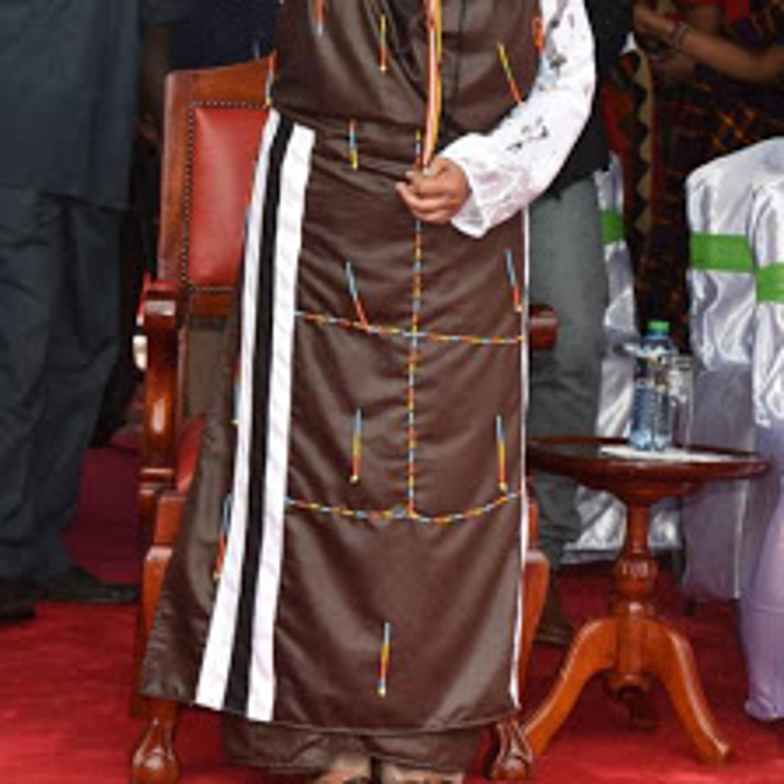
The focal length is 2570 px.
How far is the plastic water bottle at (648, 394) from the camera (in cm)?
512.1
